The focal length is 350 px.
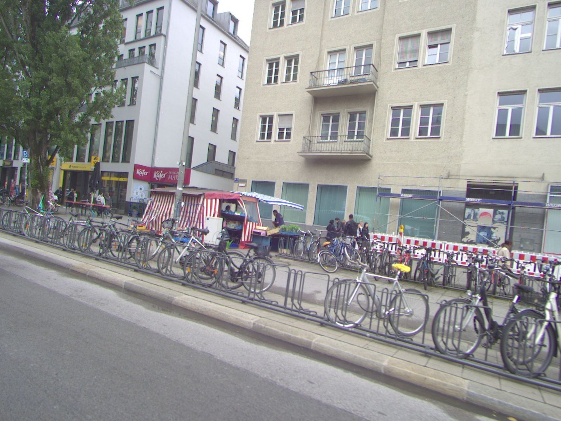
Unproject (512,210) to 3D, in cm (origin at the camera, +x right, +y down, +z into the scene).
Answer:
(1049, -1, 1561)

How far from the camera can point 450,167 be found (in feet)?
59.1

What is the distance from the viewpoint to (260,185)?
81.6 feet

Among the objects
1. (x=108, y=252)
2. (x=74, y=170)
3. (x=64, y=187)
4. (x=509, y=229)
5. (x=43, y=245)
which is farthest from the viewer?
(x=64, y=187)

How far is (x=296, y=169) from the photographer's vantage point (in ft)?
75.1

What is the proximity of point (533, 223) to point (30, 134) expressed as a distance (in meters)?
26.7

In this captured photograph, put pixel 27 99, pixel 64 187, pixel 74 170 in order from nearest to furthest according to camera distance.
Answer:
pixel 27 99 < pixel 74 170 < pixel 64 187

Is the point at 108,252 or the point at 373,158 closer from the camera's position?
the point at 108,252

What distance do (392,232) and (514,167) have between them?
6480 mm

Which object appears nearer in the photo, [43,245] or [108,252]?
[108,252]

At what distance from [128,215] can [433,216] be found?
76.2 feet

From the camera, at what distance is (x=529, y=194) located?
16.1 m

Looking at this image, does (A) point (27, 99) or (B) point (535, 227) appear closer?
(B) point (535, 227)

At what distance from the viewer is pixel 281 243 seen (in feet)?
50.3

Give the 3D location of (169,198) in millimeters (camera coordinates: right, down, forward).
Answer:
(-4900, -514, 15359)

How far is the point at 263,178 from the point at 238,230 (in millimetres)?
10349

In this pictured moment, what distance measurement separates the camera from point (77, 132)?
19.4 metres

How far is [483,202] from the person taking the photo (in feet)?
53.3

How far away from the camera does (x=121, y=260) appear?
7.49 metres

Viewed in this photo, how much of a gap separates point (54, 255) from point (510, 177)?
18.5 meters

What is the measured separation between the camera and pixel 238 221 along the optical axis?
47.9ft

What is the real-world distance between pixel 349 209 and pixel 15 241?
1611 cm

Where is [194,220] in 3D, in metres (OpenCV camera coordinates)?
(-3.57, 0.40, 14.29)
